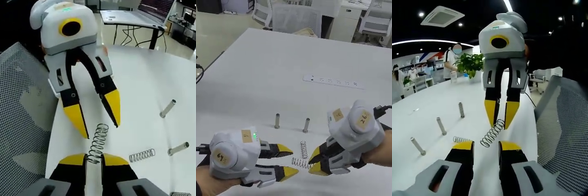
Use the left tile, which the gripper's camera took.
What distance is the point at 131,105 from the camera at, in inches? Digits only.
10.1
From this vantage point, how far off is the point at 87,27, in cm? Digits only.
11.4
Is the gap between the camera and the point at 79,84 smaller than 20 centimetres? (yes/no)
no
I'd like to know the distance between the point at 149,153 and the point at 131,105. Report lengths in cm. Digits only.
12.1
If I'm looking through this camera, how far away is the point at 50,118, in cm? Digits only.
24.4
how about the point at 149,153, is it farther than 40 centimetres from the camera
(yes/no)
no
